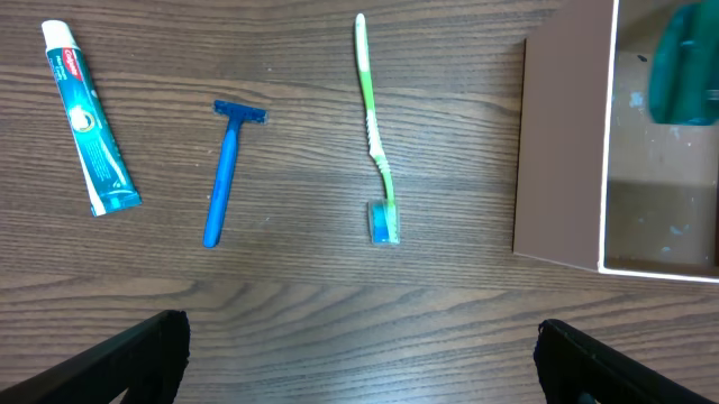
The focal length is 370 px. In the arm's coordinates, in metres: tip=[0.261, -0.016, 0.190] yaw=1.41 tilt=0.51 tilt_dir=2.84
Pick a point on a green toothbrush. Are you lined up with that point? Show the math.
Green toothbrush: at (380, 208)
Spot straight below the gripper: (339, 256)
Error right in the image ~ 0.031 m
Error up in the image ~ 0.039 m
Image right, in the arm's axes = (cos(yaw), sin(yaw)) = (cos(1.41), sin(1.41)) = (0.160, 0.987)
Image up, in the arm's axes = (-sin(yaw), cos(yaw)) = (-0.987, 0.160)
Move = error right * image right + error up * image up = 0.031 * (0.160, 0.987) + 0.039 * (-0.987, 0.160) = (-0.034, 0.037) m
Target = tip + move = (0.261, -0.016) + (-0.034, 0.037) = (0.227, 0.021) m
Length of the move = sqrt((-0.034)**2 + 0.037**2) = 0.050 m
Lined up (within 0.02 m)? 0.050 >= 0.02, so no
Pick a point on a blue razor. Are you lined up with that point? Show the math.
Blue razor: at (240, 113)
Spot straight below the gripper: (339, 256)
Error right in the image ~ -0.077 m
Error up in the image ~ 0.110 m
Image right, in the arm's axes = (cos(yaw), sin(yaw)) = (cos(1.41), sin(1.41)) = (0.160, 0.987)
Image up, in the arm's axes = (-sin(yaw), cos(yaw)) = (-0.987, 0.160)
Move = error right * image right + error up * image up = -0.077 * (0.160, 0.987) + 0.110 * (-0.987, 0.160) = (-0.121, -0.058) m
Target = tip + move = (0.261, -0.016) + (-0.121, -0.058) = (0.140, -0.074) m
Length of the move = sqrt((-0.121)**2 + (-0.058)**2) = 0.134 m
Lined up (within 0.02 m)? 0.134 >= 0.02, so no
